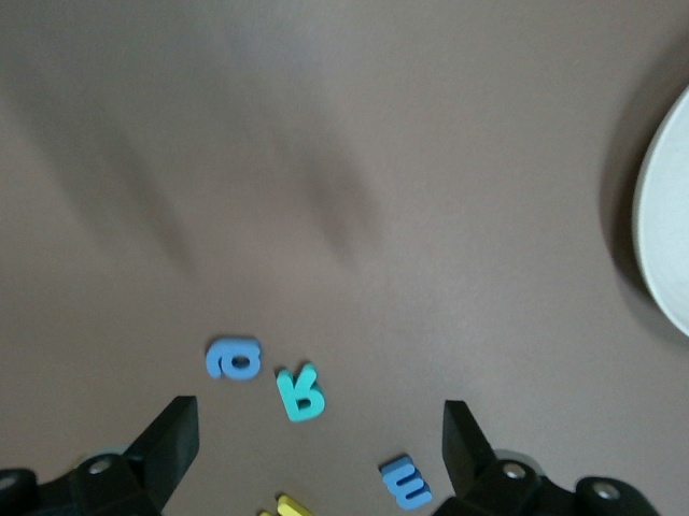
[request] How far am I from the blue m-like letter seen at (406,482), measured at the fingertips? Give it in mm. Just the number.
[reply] 162
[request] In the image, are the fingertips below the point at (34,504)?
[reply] nope
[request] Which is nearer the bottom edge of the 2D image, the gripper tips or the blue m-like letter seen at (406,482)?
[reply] the blue m-like letter seen at (406,482)
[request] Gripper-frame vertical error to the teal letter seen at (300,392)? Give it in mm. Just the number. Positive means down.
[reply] +29
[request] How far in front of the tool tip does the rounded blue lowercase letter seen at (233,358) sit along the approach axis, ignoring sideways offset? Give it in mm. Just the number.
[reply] 95
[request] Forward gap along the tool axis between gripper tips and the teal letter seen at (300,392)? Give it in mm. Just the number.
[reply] 98
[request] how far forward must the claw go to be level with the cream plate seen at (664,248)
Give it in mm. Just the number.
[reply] 89
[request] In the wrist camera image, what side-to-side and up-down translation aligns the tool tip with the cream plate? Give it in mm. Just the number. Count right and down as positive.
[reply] [+200, -63]
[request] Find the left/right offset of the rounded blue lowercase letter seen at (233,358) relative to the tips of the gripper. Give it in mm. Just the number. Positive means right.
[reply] -61
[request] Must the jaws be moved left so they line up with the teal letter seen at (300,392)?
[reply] yep
